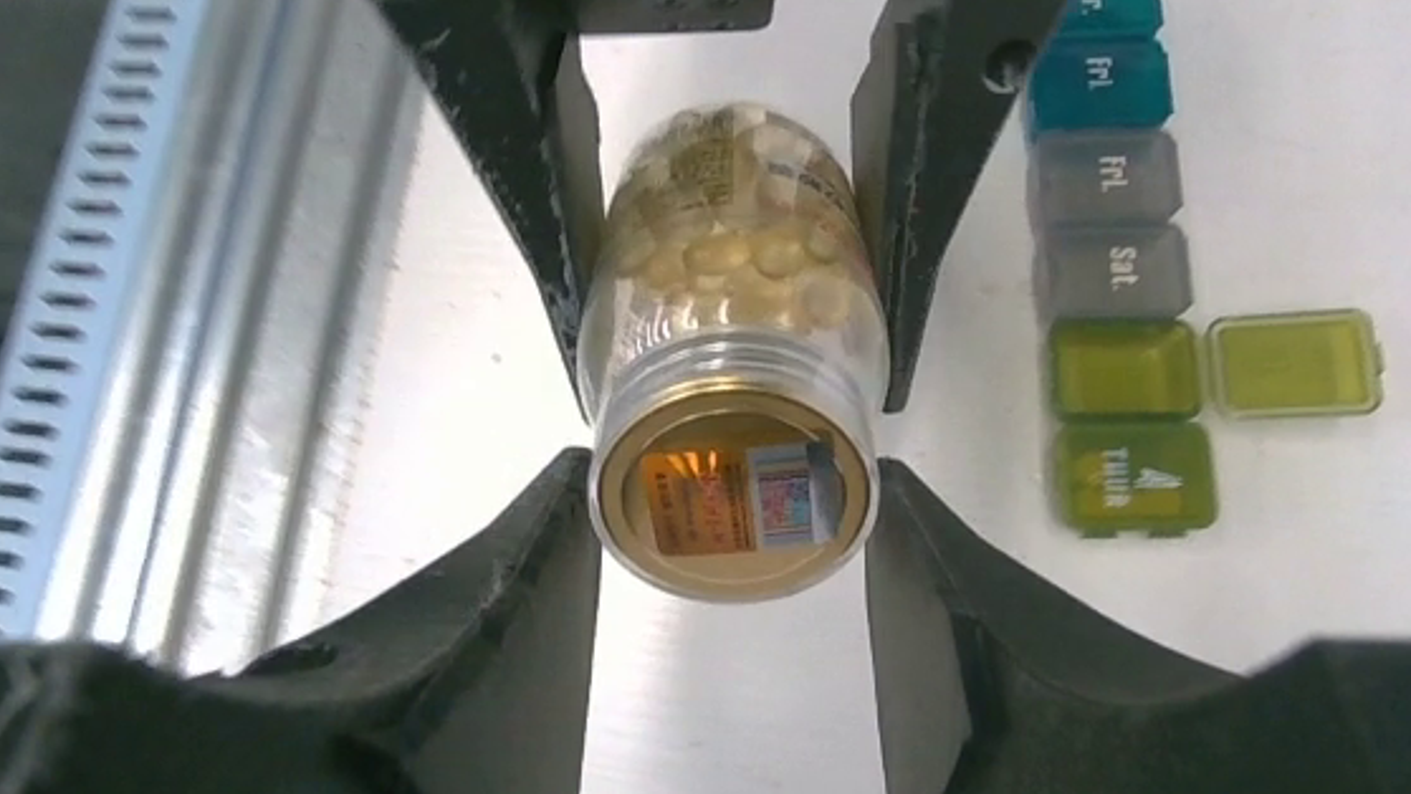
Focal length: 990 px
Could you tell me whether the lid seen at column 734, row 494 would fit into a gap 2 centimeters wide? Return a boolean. False
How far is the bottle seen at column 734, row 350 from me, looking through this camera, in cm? 13.2 centimeters.
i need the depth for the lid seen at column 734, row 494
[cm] 13.4 centimeters.
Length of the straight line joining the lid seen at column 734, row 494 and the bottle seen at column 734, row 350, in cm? 2.0 centimeters.
